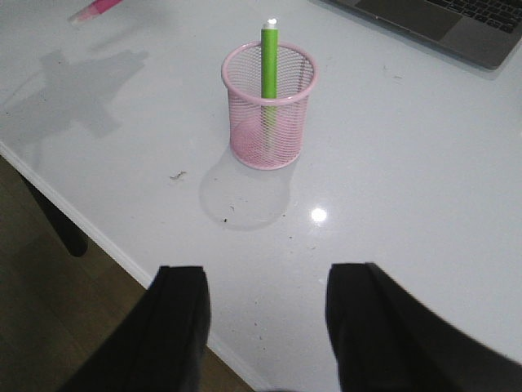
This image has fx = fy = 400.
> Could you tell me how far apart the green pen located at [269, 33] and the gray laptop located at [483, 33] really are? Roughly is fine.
Roughly 38 cm.
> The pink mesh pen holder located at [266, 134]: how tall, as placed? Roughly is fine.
Roughly 10 cm.
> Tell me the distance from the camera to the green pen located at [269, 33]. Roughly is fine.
Roughly 37 cm.
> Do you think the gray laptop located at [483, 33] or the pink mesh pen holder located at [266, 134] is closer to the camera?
The pink mesh pen holder.
